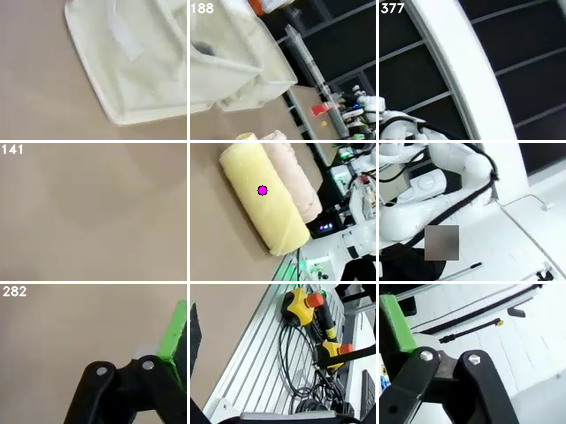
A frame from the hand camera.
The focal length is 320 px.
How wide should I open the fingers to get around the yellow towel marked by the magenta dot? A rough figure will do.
81 mm.

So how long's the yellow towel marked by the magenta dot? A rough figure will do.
212 mm.

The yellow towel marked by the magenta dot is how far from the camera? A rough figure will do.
529 mm.

